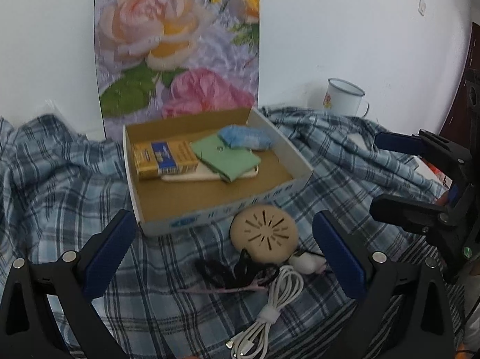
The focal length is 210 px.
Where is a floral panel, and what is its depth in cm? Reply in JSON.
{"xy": [176, 48], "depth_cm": 32.1}
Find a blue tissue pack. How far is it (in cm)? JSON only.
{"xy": [245, 138], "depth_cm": 32.4}
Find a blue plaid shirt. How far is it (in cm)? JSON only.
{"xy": [51, 193], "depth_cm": 22.3}
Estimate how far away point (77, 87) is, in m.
0.33
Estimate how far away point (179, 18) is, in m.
0.30
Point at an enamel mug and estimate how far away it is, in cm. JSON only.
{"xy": [344, 98], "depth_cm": 44.2}
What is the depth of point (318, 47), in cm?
47.9
